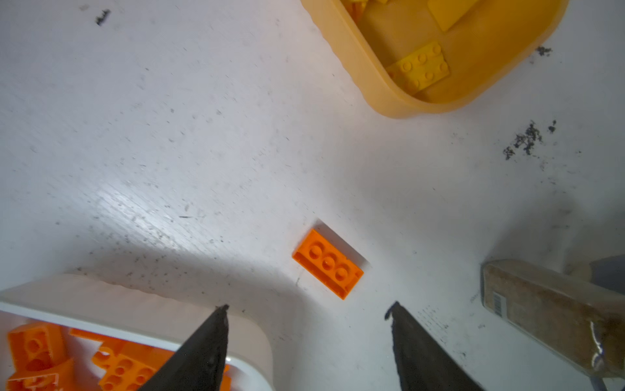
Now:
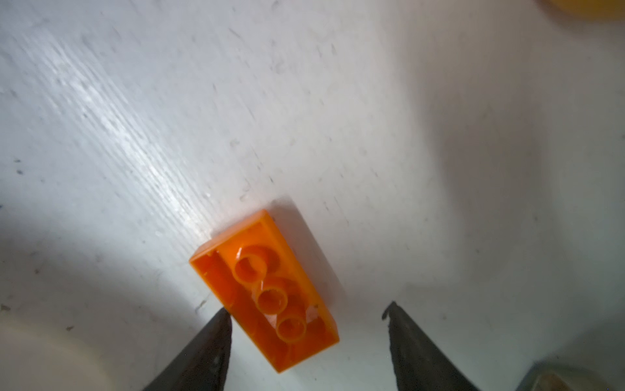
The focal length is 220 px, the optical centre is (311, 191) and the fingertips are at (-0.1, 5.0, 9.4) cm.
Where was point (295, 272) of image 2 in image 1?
[333, 248]
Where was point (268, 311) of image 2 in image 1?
[328, 270]
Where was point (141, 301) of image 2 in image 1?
[272, 286]
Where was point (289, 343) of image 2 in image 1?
[342, 283]
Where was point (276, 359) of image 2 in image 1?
[339, 292]
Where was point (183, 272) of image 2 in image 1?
[287, 265]
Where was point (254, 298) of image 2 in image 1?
[320, 266]
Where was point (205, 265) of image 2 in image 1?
[297, 257]
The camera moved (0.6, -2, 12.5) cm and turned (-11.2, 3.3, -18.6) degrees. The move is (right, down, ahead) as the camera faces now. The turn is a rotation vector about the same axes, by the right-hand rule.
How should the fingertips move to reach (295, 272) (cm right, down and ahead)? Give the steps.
Match in image 1: (333, 248)
Lens distortion: small
With the camera's turn undone = (333, 248) rotated by (11.2, -3.3, 18.6) degrees = (308, 206)
Shift in y = 206 − 272 = -66 px
Pixels from centre = 206 − 191 = 15 px
Depth = (focal length × move down − pixels from centre × move ahead) ÷ shift = (220 × (-2) − 15 × 12.5) ÷ (-66) = (-440 − 187.5) ÷ (-66) = -627.5 ÷ (-66) = 9.5 cm
Right of the camera ≈ -0.7 cm
Down from the camera ≈ 3.3 cm
From the fingertips = (right, down, depth) − fingertips = (-0.7, 3.3, 9.5) − (-0.1, 5.0, 9.4) = (-0.6, -1.7, 0.1) cm
Would the fingertips close on that exact spot? maybe
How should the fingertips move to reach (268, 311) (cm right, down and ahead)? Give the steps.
Match in image 1: (328, 270)
Lens distortion: small
With the camera's turn undone = (328, 270) rotated by (11.2, -3.3, 18.6) degrees = (297, 224)
Shift in y = 224 − 311 = -87 px
Pixels from centre = 224 − 191 = 33 px
Depth = (focal length × move down − pixels from centre × move ahead) ÷ shift = (220 × (-2) − 33 × 12.5) ÷ (-87) = (-440 − 412.5) ÷ (-87) = -852.5 ÷ (-87) = 9.8 cm
Right of the camera ≈ -1.9 cm
Down from the camera ≈ 5.0 cm
From the fingertips = (right, down, depth) − fingertips = (-1.9, 5.0, 9.8) − (-0.1, 5.0, 9.4) = (-1.8, 0.0, 0.4) cm
Would the fingertips close on that exact spot? yes
